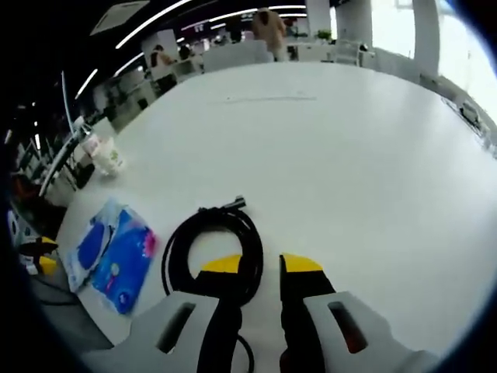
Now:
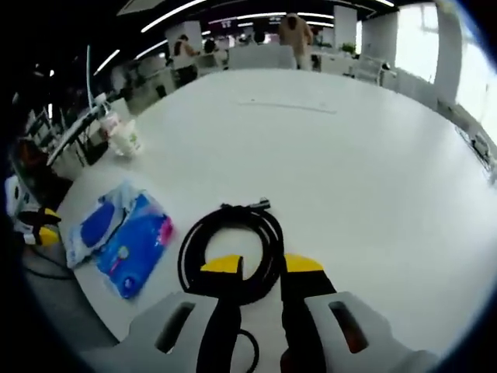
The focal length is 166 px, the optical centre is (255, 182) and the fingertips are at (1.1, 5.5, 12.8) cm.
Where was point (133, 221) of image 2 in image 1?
[119, 237]
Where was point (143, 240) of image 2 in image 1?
[130, 255]
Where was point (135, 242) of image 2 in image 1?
[123, 257]
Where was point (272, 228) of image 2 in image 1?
[248, 226]
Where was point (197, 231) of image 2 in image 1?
[176, 239]
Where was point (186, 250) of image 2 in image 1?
[169, 259]
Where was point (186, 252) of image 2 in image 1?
[169, 261]
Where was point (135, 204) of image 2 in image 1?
[119, 220]
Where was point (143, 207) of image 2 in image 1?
[126, 222]
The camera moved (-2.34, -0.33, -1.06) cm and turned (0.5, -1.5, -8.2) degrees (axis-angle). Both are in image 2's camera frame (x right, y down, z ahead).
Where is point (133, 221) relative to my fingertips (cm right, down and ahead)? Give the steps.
Match in image 1: (119, 237)
Lens distortion: too large to triangulate
Depth ≈ 16.7 cm
Right of the camera ≈ -15.8 cm
Down from the camera ≈ 5.0 cm
Offset = (right, down, depth) - fingertips = (-15.8, 5.0, 16.7) - (1.1, 5.5, 12.8) = (-16.9, -0.5, 3.9) cm
Between the fingers? no
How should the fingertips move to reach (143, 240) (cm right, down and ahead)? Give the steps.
Match in image 1: (130, 255)
Lens distortion: too large to triangulate
Depth ≈ 16.0 cm
Right of the camera ≈ -13.9 cm
Down from the camera ≈ 7.1 cm
Offset = (right, down, depth) - fingertips = (-13.9, 7.1, 16.0) - (1.1, 5.5, 12.8) = (-15.0, 1.6, 3.2) cm
Between the fingers? no
